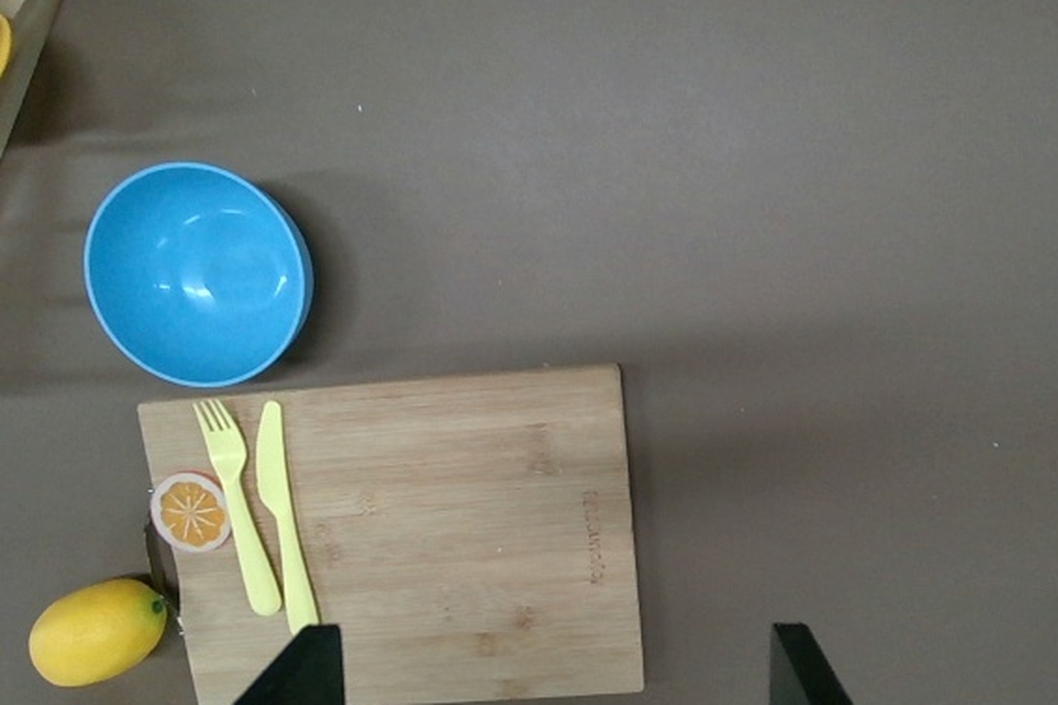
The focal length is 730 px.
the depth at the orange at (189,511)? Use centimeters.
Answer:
approximately 49.7 centimetres
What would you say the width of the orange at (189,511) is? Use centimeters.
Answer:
approximately 5.3 centimetres
